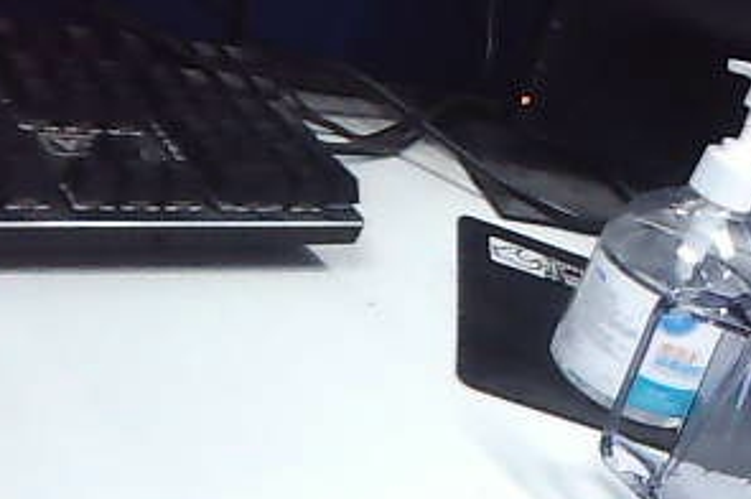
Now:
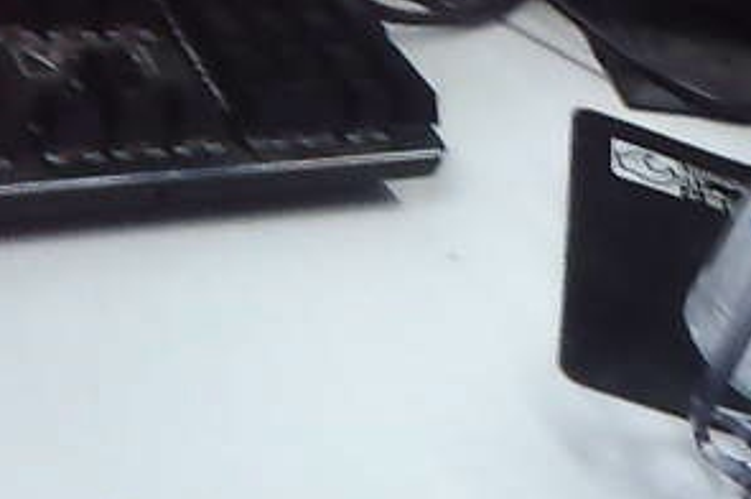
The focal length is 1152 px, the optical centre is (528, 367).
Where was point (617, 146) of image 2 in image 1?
[494, 242]
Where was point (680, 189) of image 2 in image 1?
[545, 273]
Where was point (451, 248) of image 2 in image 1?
[370, 298]
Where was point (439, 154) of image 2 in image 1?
[360, 225]
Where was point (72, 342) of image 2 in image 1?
[95, 335]
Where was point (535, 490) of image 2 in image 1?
[444, 449]
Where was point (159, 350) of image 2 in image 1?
[159, 344]
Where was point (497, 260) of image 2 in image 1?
[406, 309]
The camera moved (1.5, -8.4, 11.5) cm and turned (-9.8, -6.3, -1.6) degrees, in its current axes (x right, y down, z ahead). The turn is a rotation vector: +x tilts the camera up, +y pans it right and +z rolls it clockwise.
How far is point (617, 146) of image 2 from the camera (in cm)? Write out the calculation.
Same point in image 1: (494, 242)
Lens distortion: small
With the camera's turn undone = (494, 242) rotated by (9.8, 6.3, 1.6) degrees = (629, 37)
Parallax in y = 37 - 146 = -109 px
Pixels from centre = 37 - 367 = -330 px
Depth = (focal length · move down - pixels from centre · move ahead) / parallax = (1152 · (-8.4) - (-330) · 11.5) / (-109) = (-9676.8 - (-3795)) / (-109) = -5881.8 / (-109) = 54.0 cm
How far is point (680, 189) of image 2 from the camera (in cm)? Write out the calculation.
Same point in image 1: (545, 273)
Lens distortion: small
With the camera's turn undone = (545, 273) rotated by (9.8, 6.3, 1.6) degrees = (681, 70)
Parallax in y = 70 - 189 = -119 px
Pixels from centre = 70 - 367 = -297 px
Depth = (focal length · move down - pixels from centre · move ahead) / parallax = (1152 · (-8.4) - (-297) · 11.5) / (-119) = (-9676.8 - (-3415.5)) / (-119) = -6261.3 / (-119) = 52.6 cm
